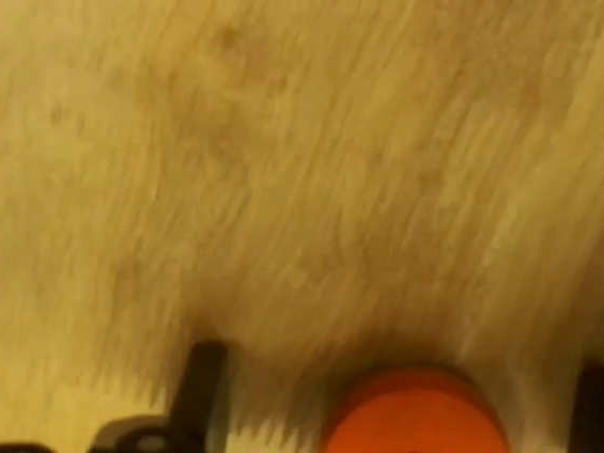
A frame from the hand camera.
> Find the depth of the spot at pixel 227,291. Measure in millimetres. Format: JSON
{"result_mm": 152}
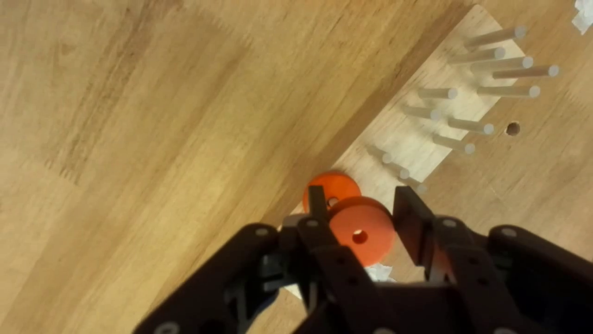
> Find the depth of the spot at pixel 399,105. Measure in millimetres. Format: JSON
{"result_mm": 215}
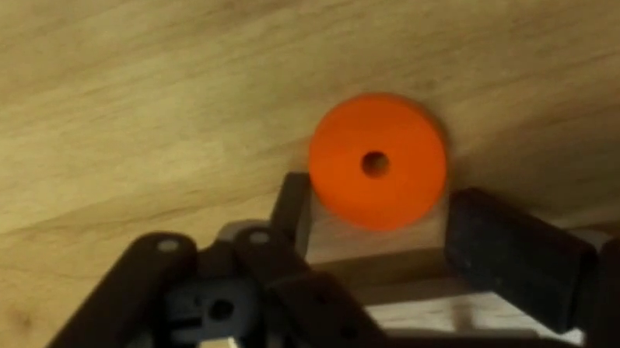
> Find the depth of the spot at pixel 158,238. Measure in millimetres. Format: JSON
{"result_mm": 118}
